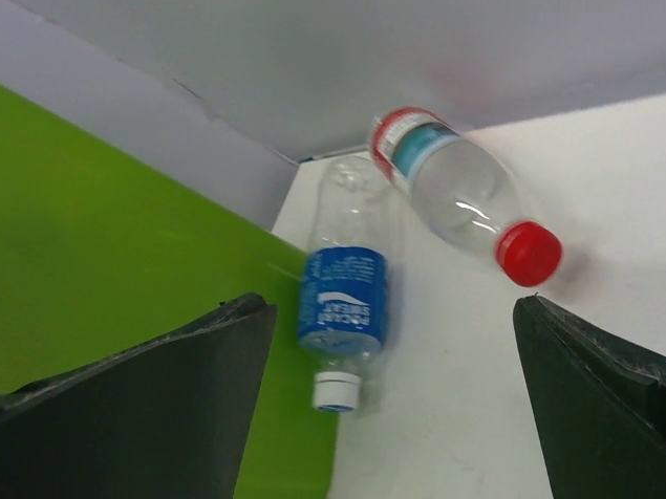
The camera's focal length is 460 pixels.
Q1. Should the operator aim the camera further left or right to frame the plastic bottle at pixel [446, 173] in the middle?
A1. right

Q2. If I slice the image with a vertical cut through the gripper, which piece, right or left, would not contain the cap at pixel [530, 246]?
A2. left

